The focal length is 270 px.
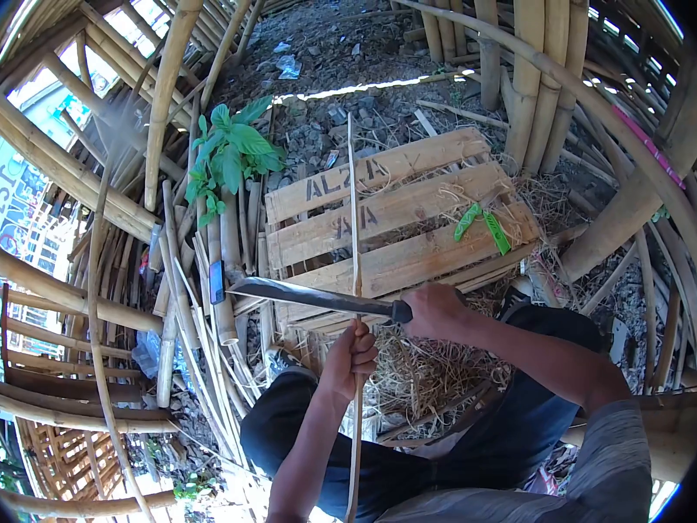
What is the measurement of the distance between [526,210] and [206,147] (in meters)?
1.291

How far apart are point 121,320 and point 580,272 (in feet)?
5.825

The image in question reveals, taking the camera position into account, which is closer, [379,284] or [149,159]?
[379,284]

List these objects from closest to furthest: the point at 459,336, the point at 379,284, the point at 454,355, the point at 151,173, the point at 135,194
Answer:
the point at 459,336 → the point at 379,284 → the point at 454,355 → the point at 151,173 → the point at 135,194

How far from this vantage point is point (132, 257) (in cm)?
126.4

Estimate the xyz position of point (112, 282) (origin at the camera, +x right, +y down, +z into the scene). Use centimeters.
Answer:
(-139.7, 13.1, 112.7)

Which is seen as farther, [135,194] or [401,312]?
[135,194]

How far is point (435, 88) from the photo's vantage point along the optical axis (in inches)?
47.10

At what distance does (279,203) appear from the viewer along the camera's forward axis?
64.8 centimetres

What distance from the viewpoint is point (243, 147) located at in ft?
3.142

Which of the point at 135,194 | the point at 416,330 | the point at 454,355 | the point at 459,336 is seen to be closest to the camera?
the point at 459,336

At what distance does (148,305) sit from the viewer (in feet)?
3.992

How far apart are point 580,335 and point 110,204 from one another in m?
1.692

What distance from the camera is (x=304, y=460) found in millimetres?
315

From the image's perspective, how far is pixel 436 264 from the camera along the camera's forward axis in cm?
51.2

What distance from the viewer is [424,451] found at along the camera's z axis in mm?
512

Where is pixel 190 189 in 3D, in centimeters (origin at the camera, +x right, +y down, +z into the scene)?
(-76.1, -34.7, 109.3)

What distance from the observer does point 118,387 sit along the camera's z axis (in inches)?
41.95

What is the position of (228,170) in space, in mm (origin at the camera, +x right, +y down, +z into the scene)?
(-509, -390, 1014)

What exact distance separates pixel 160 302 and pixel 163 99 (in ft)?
2.851

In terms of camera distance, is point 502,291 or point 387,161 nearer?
point 387,161

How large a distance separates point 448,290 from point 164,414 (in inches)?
53.57

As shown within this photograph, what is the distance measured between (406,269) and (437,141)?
13.50 inches
